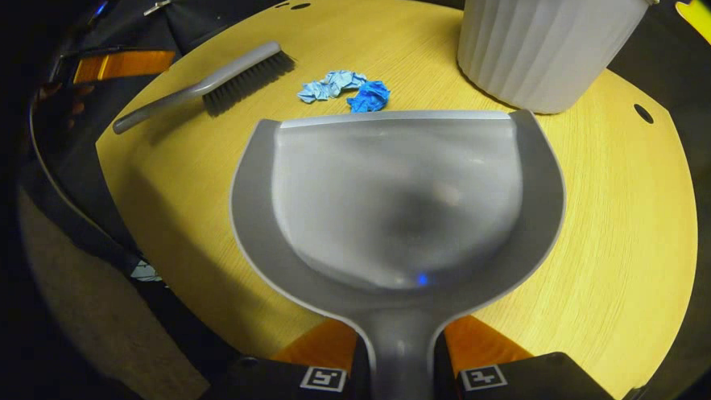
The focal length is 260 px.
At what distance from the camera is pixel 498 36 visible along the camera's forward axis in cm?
18.3

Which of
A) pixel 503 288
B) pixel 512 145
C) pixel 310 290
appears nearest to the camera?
pixel 503 288

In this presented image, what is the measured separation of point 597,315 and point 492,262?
0.152 meters

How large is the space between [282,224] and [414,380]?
140 mm

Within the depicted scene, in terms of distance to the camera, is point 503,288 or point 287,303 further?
point 287,303

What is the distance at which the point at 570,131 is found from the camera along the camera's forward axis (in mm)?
219

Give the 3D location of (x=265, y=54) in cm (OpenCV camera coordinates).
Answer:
(-12.8, -21.2, 27.5)

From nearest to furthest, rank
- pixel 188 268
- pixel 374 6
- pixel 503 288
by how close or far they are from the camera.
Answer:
pixel 503 288
pixel 188 268
pixel 374 6

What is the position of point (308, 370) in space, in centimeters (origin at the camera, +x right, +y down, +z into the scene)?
(-2.0, 6.8, 7.2)

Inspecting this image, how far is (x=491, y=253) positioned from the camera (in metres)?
0.147

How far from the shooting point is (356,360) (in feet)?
0.278

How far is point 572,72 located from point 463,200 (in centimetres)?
19.3

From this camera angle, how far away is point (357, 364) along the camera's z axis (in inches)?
3.22

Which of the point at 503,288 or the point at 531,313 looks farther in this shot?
the point at 531,313

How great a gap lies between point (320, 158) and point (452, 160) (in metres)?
0.098

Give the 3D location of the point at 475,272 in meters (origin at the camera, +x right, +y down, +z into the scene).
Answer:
(0.074, 0.053, 0.144)

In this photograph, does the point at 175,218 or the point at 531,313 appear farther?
the point at 175,218

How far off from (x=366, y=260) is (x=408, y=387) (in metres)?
0.101

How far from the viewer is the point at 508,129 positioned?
165 millimetres

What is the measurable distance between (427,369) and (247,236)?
0.404 feet

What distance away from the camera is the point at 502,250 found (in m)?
0.143

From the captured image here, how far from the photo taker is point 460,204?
167 mm

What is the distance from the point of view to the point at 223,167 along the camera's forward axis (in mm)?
257
